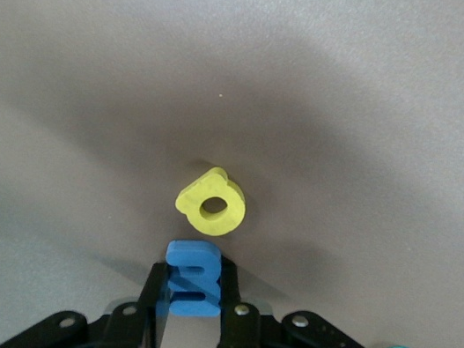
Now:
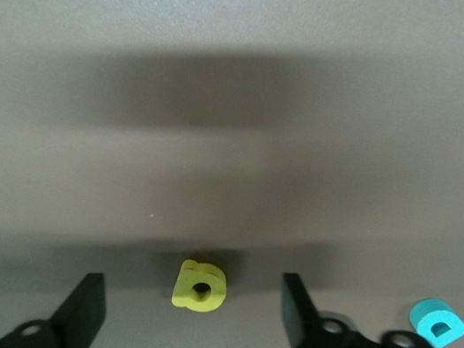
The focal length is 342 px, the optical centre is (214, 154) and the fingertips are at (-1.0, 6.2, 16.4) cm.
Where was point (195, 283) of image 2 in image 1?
[215, 196]
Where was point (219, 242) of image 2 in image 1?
[260, 166]
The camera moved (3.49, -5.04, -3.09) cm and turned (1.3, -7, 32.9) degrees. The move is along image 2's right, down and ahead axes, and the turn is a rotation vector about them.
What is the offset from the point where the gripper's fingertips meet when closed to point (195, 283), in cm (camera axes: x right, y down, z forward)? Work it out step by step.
Match in image 1: (215, 196)
Lens distortion: small
With the camera's turn undone = (215, 196) rotated by (-1.3, 7, -32.9) degrees = (280, 185)
Disparity in y = 185 − 283 = -98 px
Pixels from centre = 185 − 154 = 31 px
Depth = (focal length × move down − pixels from centre × move ahead) / disparity = (342 × (-5.04) − 31 × (-3.09)) / (-98) = (-1723.68 − (-95.79)) / (-98) = -1627.89 / (-98) = 16.6 cm
Right of the camera = (x − centre x) × depth / focal length = (195 − 214) × 16.6 / 342 = -0.9 cm
Down from the camera = (y − centre y) × depth / focal length = (283 − 154) × 16.6 / 342 = 6.3 cm
From the fingertips = (right, down, depth) − fingertips = (-0.9, 6.3, 16.6) − (-1.0, 6.2, 16.4) = (0.1, 0.1, 0.2) cm
Between the fingers? yes
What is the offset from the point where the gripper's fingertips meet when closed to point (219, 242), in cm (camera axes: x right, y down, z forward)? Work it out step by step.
Match in image 1: (260, 166)
Lens distortion: small
With the camera's turn undone = (260, 166) rotated by (-1.3, 7, -32.9) degrees = (303, 134)
Disparity in y = 134 − 242 = -108 px
Pixels from centre = 134 − 154 = -20 px
Depth = (focal length × move down − pixels from centre × move ahead) / disparity = (342 × (-5.04) − (-20) × (-3.09)) / (-108) = (-1723.68 − 61.8) / (-108) = -1785.48 / (-108) = 16.5 cm
Right of the camera = (x − centre x) × depth / focal length = (219 − 214) × 16.5 / 342 = 0.2 cm
Down from the camera = (y − centre y) × depth / focal length = (242 − 154) × 16.5 / 342 = 4.2 cm
From the fingertips = (right, down, depth) − fingertips = (0.2, 4.2, 16.5) − (-1.0, 6.2, 16.4) = (1.2, -2.0, 0.1) cm
Between the fingers? no
